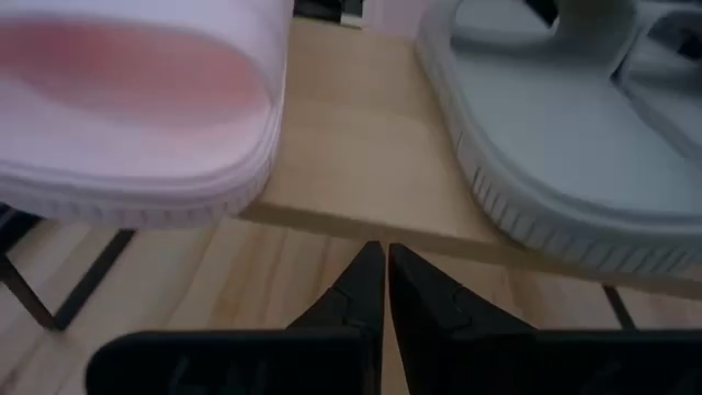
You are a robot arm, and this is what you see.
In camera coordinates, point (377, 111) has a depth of 18.5 centimeters.
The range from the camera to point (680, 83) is 19.7 centimeters.
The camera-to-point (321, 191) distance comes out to 13.6 centimeters.
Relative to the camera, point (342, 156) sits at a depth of 15.3 centimeters.
